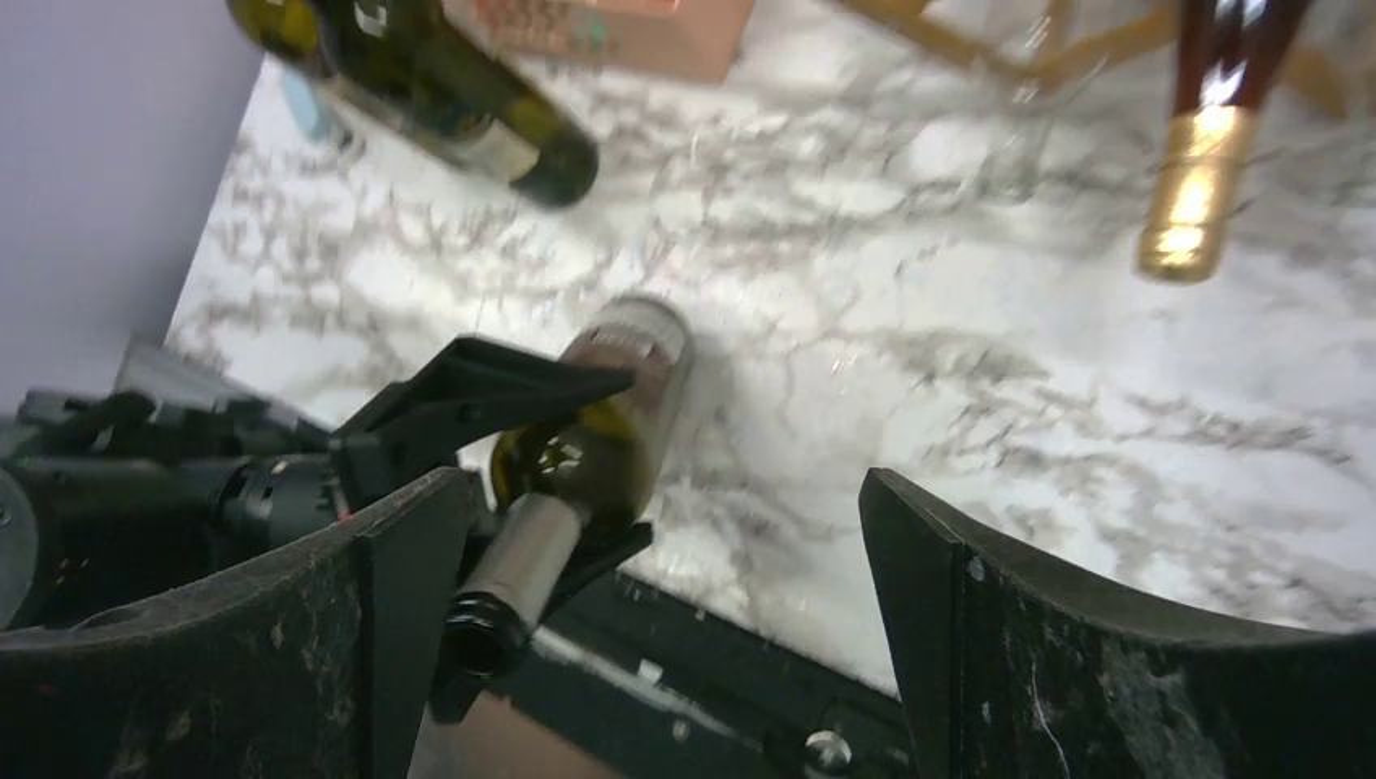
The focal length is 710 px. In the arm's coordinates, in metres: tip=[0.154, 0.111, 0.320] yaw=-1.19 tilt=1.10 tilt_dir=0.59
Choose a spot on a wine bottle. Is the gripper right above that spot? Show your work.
Wine bottle: pixel (1235, 41)
Going straight down, the gripper lands at: (881, 509)
Offset right in the picture: about 0.166 m
Offset up in the picture: about 0.172 m
Picture right, in the arm's axes = (cos(yaw), sin(yaw)) = (cos(-1.19), sin(-1.19)) = (0.372, -0.928)
Picture up, in the arm's axes = (-sin(yaw), cos(yaw)) = (0.928, 0.372)
Move = offset right * picture right + offset up * picture up = 0.166 * (0.372, -0.928) + 0.172 * (0.928, 0.372) = (0.221, -0.090) m
New position = tip + move = (0.154, 0.111) + (0.221, -0.090) = (0.375, 0.021) m
Length of the move = sqrt(0.221^2 + (-0.090)^2) = 0.239 m
Lined up (within 0.02 m)? 0.239 >= 0.02, so no
